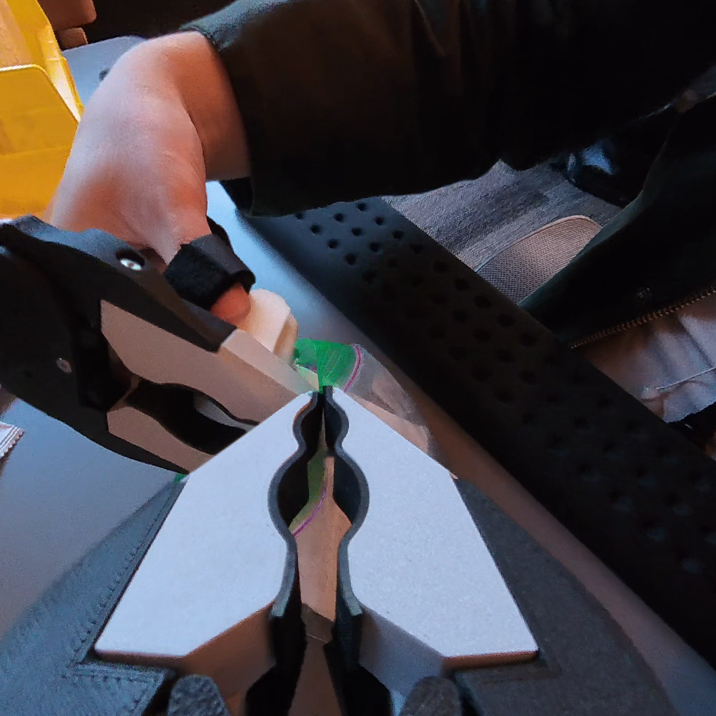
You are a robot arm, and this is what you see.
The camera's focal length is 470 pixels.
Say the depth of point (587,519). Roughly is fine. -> 26 cm
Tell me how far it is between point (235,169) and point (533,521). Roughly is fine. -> 26 cm
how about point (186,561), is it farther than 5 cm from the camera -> yes
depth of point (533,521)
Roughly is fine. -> 27 cm
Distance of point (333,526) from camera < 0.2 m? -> yes
